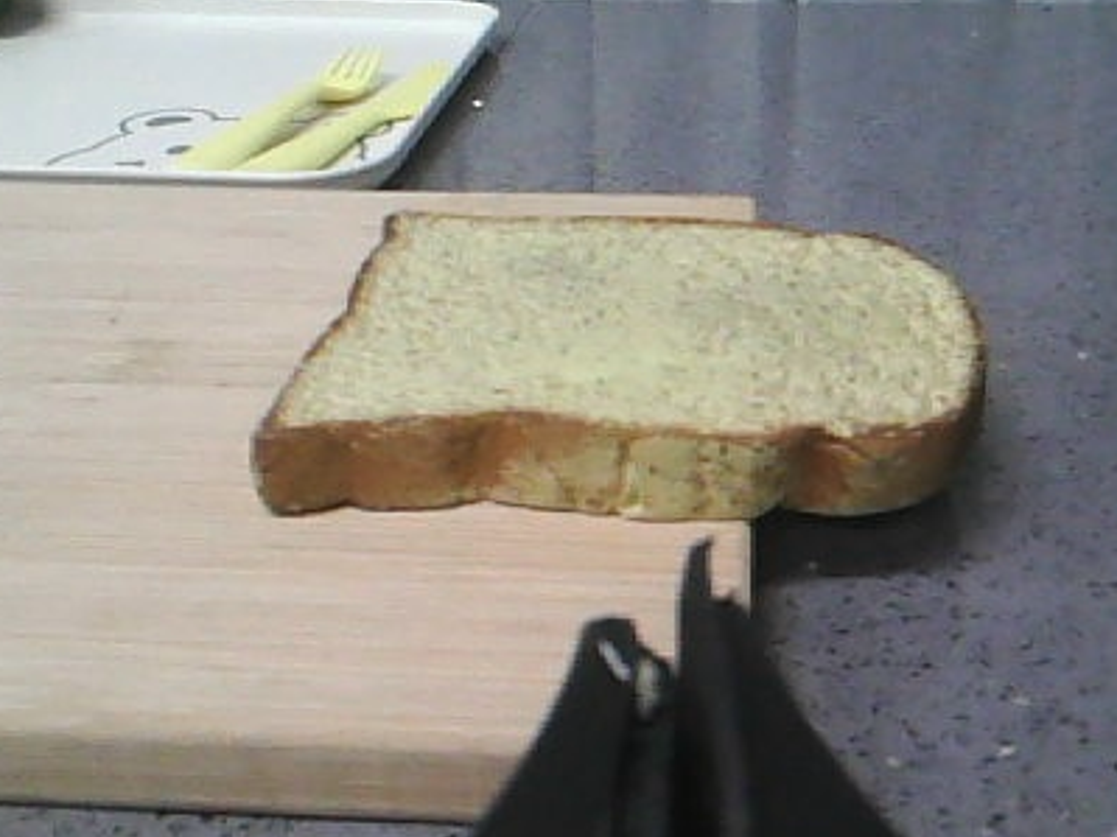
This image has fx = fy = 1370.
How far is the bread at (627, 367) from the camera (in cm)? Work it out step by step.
Physical span: about 13.9 cm
Endpoints: (305, 362), (985, 373)
Apparent span = sqrt((985 - 305)^2 + (373 - 362)^2) = 680 px
Depth = focal length * physical span / apparent span = 1370 * 13.9 / 680 = 28.0 cm
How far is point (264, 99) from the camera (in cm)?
56.9
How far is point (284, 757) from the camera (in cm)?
21.2
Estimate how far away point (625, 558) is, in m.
0.252
